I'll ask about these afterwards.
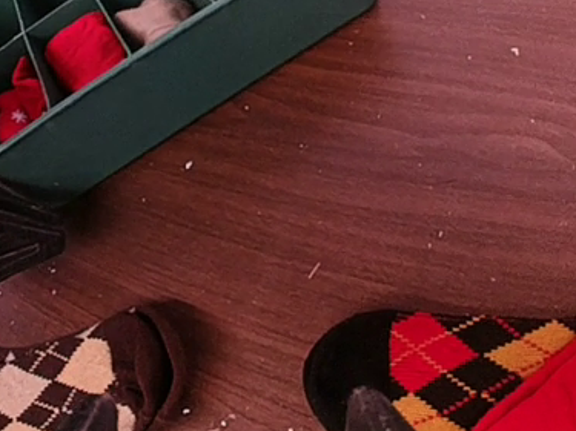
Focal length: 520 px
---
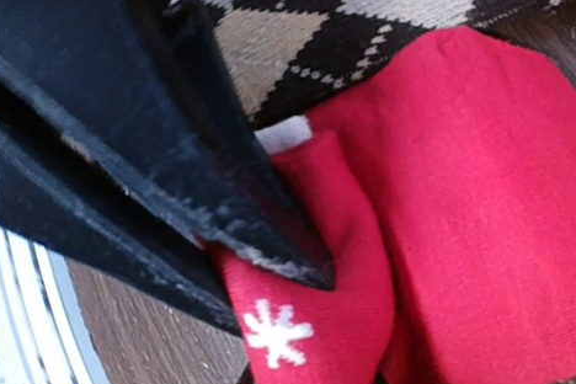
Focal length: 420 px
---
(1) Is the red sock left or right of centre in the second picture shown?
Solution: right
